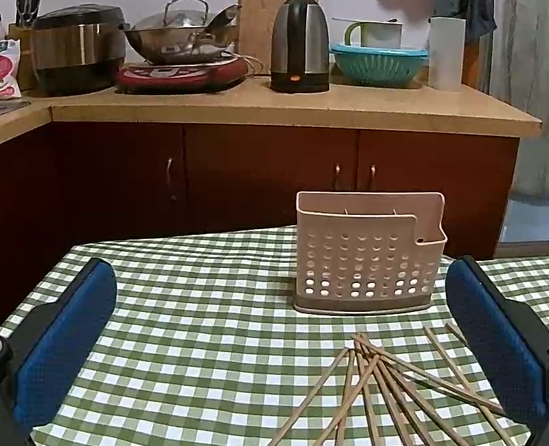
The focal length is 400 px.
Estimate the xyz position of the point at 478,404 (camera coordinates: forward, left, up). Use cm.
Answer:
(35.4, -21.0, -20.3)

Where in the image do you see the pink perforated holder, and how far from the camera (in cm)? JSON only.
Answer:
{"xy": [367, 257], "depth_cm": 46.5}

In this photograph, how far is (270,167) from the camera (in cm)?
83.7

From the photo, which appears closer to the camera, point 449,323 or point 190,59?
point 449,323

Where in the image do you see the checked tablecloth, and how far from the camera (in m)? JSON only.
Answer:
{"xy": [186, 348], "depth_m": 0.449}

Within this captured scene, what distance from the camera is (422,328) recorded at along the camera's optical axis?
473 mm

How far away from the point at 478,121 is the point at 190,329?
66.1 centimetres

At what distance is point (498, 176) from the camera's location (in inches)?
31.14

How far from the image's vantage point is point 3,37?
3.018 ft

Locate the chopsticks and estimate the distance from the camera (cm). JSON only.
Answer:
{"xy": [376, 428], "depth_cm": 34.1}

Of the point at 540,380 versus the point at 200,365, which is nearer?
the point at 540,380

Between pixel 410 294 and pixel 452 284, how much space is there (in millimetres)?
406

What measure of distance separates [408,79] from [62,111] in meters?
0.916

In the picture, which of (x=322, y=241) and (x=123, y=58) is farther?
(x=123, y=58)

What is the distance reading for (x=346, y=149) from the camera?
80.0cm

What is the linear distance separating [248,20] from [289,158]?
2.082 feet

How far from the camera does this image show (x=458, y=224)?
0.855 metres

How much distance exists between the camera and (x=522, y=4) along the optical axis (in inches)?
49.83

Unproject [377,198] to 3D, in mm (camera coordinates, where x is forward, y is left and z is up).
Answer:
(495, -131, 29)

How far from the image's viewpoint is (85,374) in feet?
1.297
